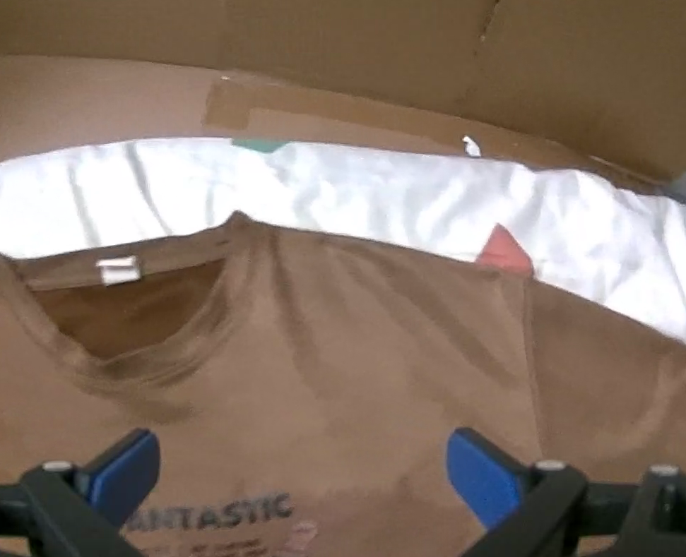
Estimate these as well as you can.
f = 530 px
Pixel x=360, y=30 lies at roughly 386 mm from the camera.
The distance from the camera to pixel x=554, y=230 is 393 mm.
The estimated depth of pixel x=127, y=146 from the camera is 392 mm.
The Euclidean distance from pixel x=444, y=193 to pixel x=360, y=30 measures 146 mm.
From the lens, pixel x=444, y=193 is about 397 mm away.
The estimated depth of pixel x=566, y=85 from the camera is 382 mm.
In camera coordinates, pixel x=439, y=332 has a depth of 357 mm.
